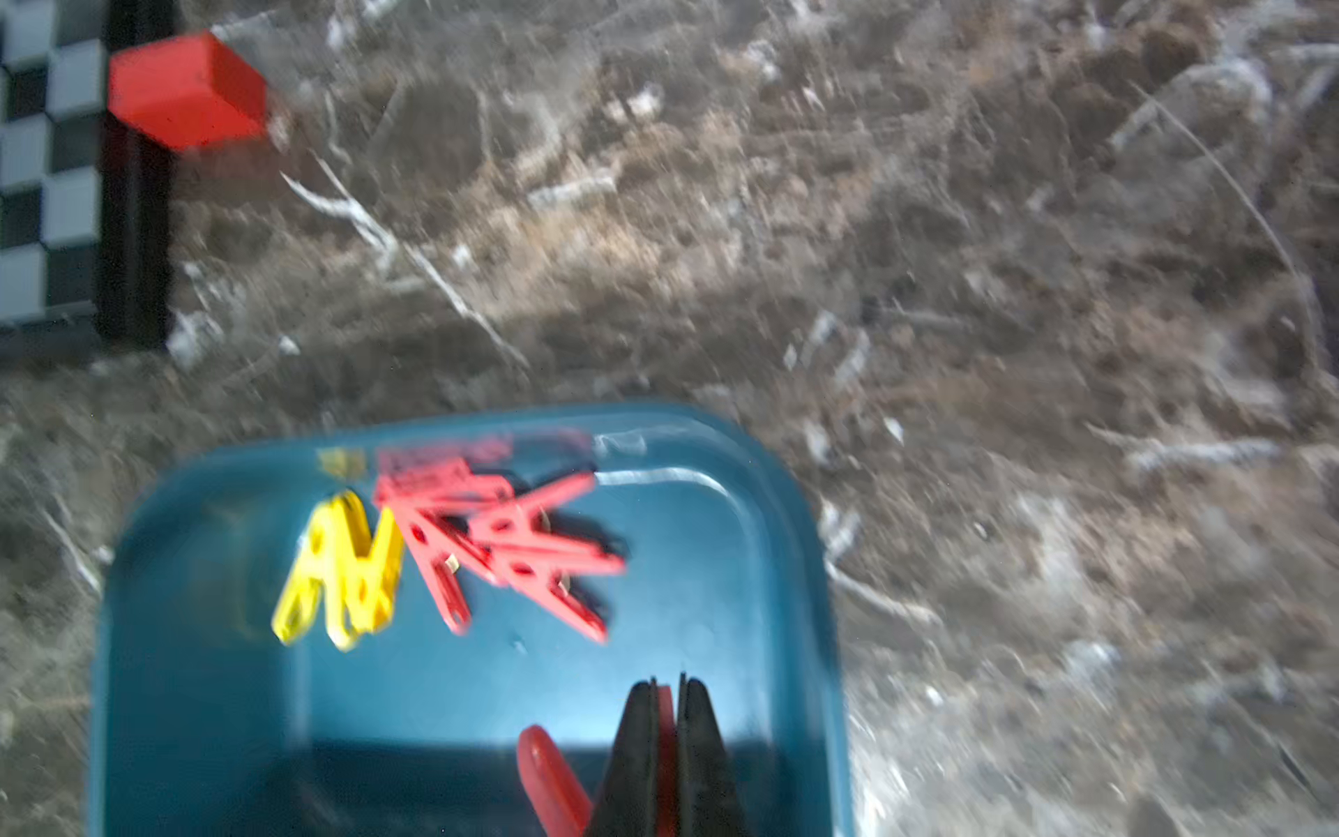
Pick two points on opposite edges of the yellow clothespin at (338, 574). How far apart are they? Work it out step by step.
Actual size ~ 4.6 cm
Edge pixels: (296, 559), (394, 596)
Size in pixels = sqrt((394 - 296)**2 + (596 - 559)**2) = 105 px
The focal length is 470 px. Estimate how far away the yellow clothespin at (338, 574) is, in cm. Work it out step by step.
Distance from the camera = focal length * actual size / size in pixels = 470 * 4.6 / 105 = 20.6 cm
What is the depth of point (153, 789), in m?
0.173
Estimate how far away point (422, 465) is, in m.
0.186
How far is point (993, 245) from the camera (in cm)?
19.1
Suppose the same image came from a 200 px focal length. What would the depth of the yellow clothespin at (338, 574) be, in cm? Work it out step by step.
Distance from the camera = focal length * actual size / size in pixels = 200 * 4.6 / 105 = 8.8 cm
